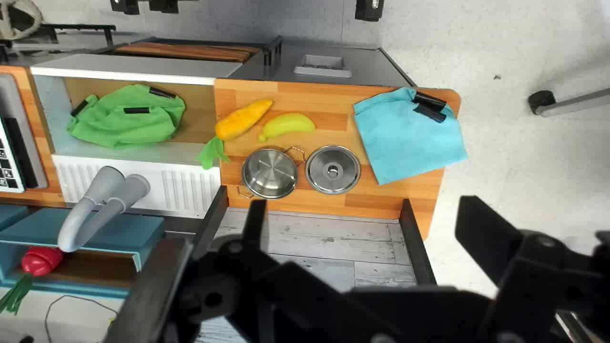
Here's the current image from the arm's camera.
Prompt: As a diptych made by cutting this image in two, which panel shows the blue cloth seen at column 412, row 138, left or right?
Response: right

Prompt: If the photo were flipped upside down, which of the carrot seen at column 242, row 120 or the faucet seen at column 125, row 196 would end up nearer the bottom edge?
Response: the carrot

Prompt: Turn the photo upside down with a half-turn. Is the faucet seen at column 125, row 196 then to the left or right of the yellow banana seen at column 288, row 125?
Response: right

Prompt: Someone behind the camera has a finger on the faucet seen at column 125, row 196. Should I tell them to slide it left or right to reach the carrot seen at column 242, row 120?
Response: right

